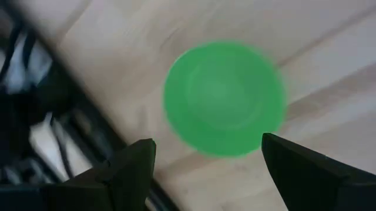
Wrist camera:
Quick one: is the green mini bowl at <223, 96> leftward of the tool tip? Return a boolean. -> False
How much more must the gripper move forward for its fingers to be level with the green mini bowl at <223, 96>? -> Roughly 13.1 cm
